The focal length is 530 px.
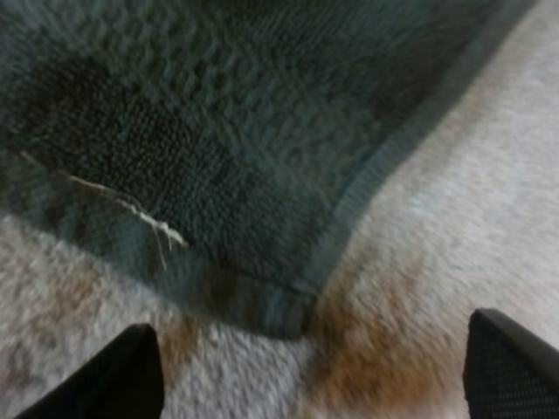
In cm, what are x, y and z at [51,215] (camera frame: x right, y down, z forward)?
(-6.4, -0.1, 14.2)

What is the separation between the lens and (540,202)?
15.9 cm

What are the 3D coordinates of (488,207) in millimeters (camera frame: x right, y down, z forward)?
(58, -3, 157)

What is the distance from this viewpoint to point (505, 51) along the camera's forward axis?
155 mm

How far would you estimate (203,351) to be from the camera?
15.0cm

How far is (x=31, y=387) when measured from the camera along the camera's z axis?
14.5cm

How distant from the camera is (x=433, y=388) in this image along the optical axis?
0.159m

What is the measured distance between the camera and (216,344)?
5.90 inches

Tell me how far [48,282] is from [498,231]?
0.128 metres

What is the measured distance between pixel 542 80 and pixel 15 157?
0.149 metres

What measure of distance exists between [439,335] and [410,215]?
0.121ft

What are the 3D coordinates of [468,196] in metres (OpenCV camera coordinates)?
(0.052, -0.006, 0.156)

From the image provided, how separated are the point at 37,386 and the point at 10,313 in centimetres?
2.1

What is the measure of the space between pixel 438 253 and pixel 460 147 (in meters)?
0.031

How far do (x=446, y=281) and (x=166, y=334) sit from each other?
0.082 metres

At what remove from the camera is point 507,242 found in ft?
0.520

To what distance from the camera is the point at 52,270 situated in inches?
5.65

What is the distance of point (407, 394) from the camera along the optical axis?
0.519 ft
